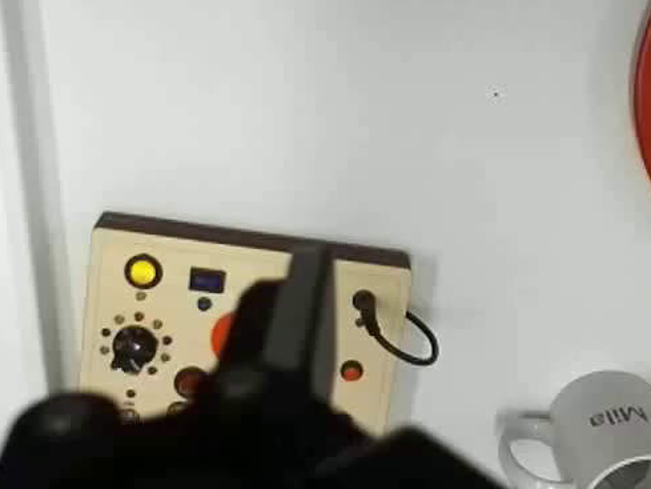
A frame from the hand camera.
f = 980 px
Give me the range from the camera to point (152, 260). Report lengths in metres. Reply in plain English. The depth of point (152, 260) is 0.623 m.
Work out how far point (382, 256) is from the camera's viewpoint. Report lengths in metres. Reply in plain English. The camera's distance to point (382, 256) comes out to 0.627 m.
Next: point (177, 287) or point (313, 479), which is closer to the camera? Reply in plain English. Checking point (177, 287) against point (313, 479), the one with less depth is point (313, 479).
camera to point (208, 329) distance pls
Report lengths in metres. Reply in plain English. The estimated depth of point (208, 329) from the camera is 0.646 m.
Estimate depth: point (555, 292). Report lengths in metres. Reply in plain English. The depth of point (555, 292) is 0.636 m.
